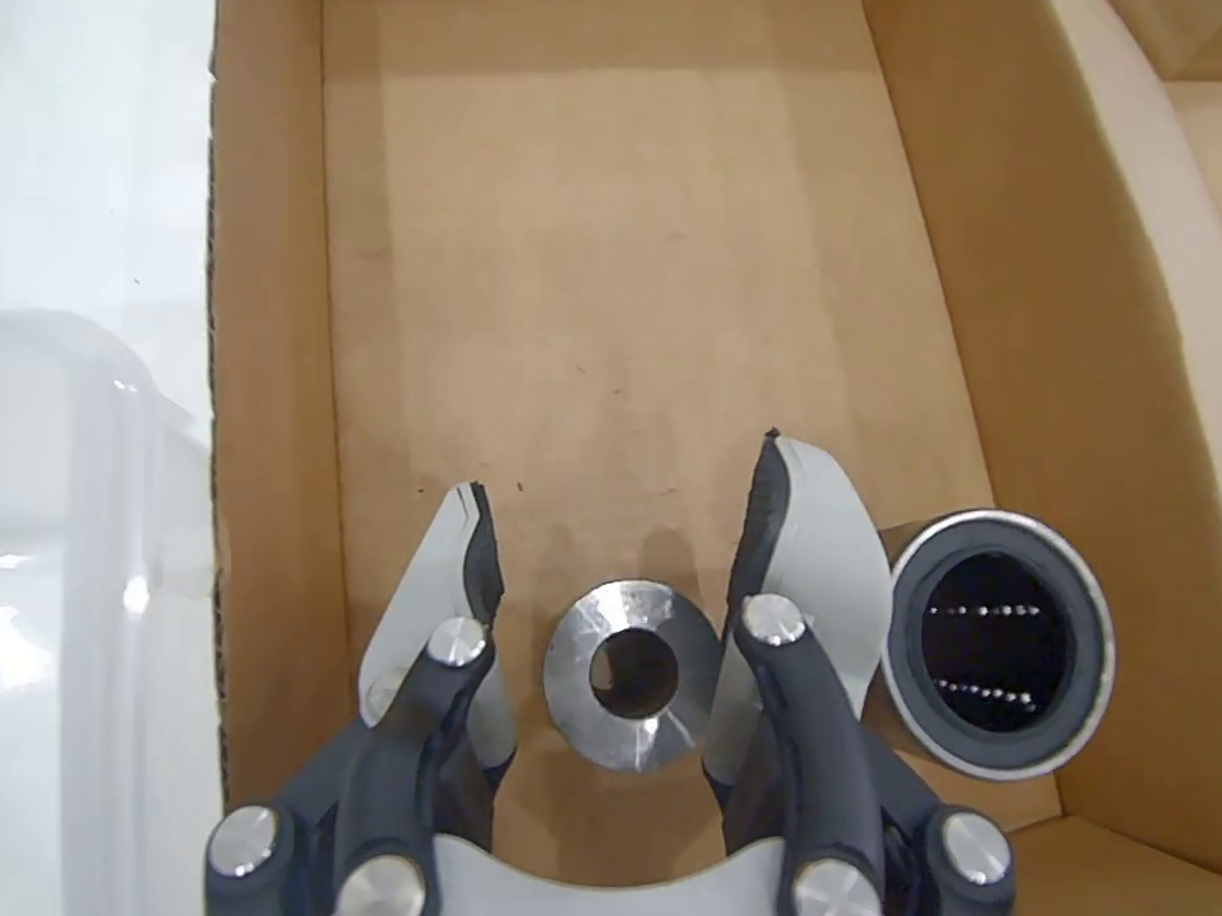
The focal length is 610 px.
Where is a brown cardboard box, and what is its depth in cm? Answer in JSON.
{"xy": [547, 239], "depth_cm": 19.4}
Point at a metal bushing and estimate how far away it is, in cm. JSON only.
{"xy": [998, 657], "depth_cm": 12.7}
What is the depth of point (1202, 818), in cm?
13.9
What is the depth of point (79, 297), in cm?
17.6
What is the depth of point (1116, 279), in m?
0.151
